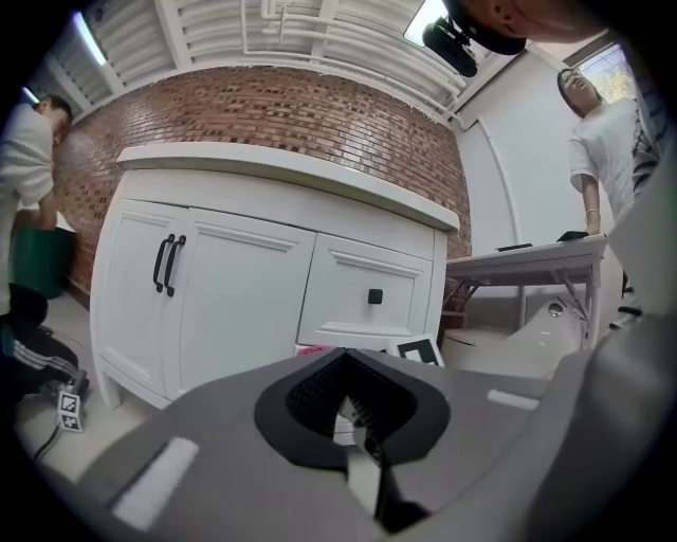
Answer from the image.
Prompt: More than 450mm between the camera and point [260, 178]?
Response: No.

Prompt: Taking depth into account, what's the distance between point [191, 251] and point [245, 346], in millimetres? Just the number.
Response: 226

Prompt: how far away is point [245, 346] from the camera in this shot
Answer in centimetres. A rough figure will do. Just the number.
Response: 27

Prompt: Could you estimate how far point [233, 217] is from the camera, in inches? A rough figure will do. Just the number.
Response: 11

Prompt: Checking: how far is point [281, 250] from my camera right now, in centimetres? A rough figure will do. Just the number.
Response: 30

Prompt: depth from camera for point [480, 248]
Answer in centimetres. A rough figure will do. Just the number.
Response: 104

